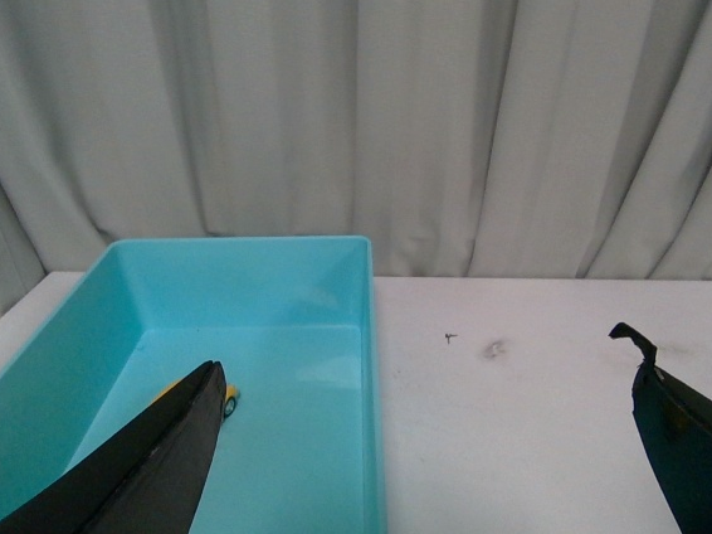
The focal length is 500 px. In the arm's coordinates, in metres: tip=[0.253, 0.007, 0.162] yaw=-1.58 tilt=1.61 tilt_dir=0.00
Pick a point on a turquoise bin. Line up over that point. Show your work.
Turquoise bin: pixel (349, 326)
Spot straight below the gripper: below the image
Error right in the image: about -0.029 m
Error up in the image: about 0.342 m
Image right, in the arm's axes = (cos(yaw), sin(yaw)) = (cos(-1.58), sin(-1.58)) = (-0.009, -1.000)
Image up, in the arm's axes = (-sin(yaw), cos(yaw)) = (1.000, -0.009)
Move = error right * image right + error up * image up = -0.029 * (-0.009, -1.000) + 0.342 * (1.000, -0.009) = (0.342, 0.026) m
New position = tip + move = (0.253, 0.007) + (0.342, 0.026) = (0.595, 0.033) m
Length of the move = sqrt(0.342^2 + 0.026^2) = 0.343 m
Lined up already (within 0.02 m)? 0.343 >= 0.02, so no
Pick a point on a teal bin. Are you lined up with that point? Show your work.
Teal bin: pixel (349, 278)
Spot straight below the gripper: below the image
Error right in the image: about -0.029 m
Error up in the image: about 0.340 m
Image right, in the arm's axes = (cos(yaw), sin(yaw)) = (cos(-1.58), sin(-1.58)) = (-0.009, -1.000)
Image up, in the arm's axes = (-sin(yaw), cos(yaw)) = (1.000, -0.009)
Move = error right * image right + error up * image up = -0.029 * (-0.009, -1.000) + 0.340 * (1.000, -0.009) = (0.340, 0.026) m
New position = tip + move = (0.253, 0.007) + (0.340, 0.026) = (0.593, 0.033) m
Length of the move = sqrt(0.340^2 + 0.026^2) = 0.341 m
Lined up (within 0.02 m)? 0.341 >= 0.02, so no
